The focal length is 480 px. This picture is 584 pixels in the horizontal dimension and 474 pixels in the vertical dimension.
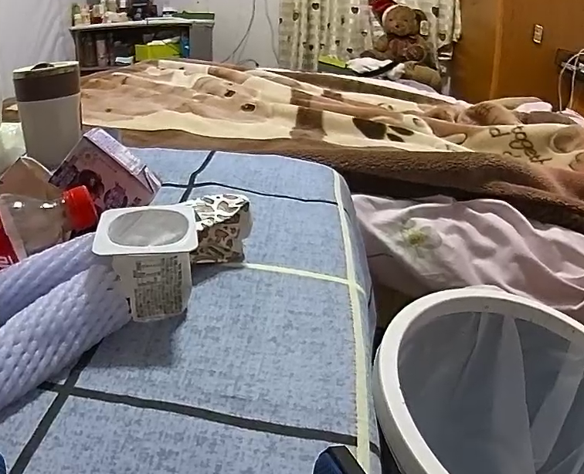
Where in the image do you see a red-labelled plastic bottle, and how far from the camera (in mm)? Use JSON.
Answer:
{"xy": [12, 233], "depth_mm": 270}

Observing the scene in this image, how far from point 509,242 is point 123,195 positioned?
0.587 meters

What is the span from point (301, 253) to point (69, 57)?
255.3cm

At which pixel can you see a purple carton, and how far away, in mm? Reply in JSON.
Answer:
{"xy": [101, 171], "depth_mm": 332}

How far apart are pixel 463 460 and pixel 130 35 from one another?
2.758 metres

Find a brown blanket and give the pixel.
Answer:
(437, 144)

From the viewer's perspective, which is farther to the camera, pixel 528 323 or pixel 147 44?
pixel 147 44

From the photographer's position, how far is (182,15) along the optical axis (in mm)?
2667

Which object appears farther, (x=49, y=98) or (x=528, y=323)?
(x=49, y=98)

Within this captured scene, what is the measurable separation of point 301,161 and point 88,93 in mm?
826

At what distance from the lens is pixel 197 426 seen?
0.219 meters

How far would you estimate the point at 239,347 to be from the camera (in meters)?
0.284

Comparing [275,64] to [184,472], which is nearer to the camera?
[184,472]

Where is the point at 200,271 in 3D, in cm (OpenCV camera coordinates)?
(-6.9, 2.6, 35.2)

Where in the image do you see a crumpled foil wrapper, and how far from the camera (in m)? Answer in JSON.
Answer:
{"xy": [221, 225], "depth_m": 0.355}

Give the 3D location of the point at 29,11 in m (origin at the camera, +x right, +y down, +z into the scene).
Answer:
(-1.182, -1.207, 1.942)

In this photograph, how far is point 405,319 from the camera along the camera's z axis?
12.62 inches

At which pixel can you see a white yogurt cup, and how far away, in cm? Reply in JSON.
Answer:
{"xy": [147, 260], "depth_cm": 27.3}

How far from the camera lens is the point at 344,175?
723 millimetres

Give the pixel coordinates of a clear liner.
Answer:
[522,414]

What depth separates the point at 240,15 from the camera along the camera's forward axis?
271.7 centimetres

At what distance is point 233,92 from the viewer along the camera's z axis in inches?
51.06

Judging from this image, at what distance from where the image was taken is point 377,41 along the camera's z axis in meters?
2.644
